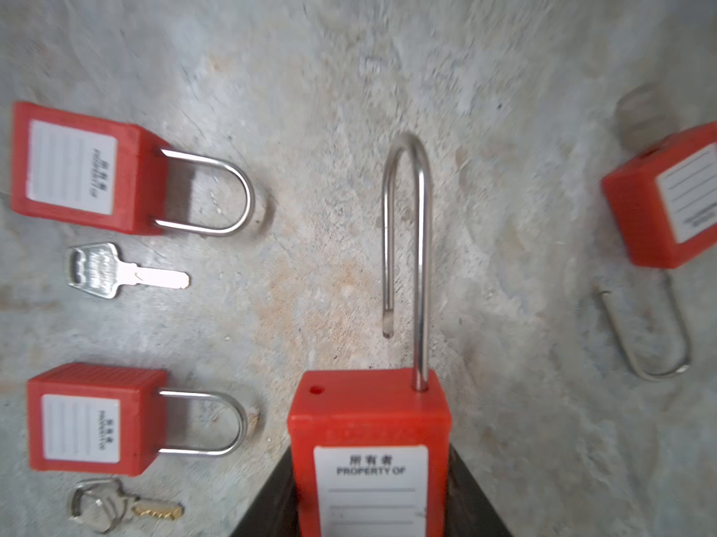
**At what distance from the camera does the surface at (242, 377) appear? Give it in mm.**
~147 millimetres

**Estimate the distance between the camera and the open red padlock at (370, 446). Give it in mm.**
~64 millimetres

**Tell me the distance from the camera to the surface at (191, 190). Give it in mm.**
~140 millimetres

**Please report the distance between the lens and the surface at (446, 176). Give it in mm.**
~143 millimetres

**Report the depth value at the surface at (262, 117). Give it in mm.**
~139 millimetres

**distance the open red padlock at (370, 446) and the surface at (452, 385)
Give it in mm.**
~99 millimetres

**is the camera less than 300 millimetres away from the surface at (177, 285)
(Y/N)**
Y

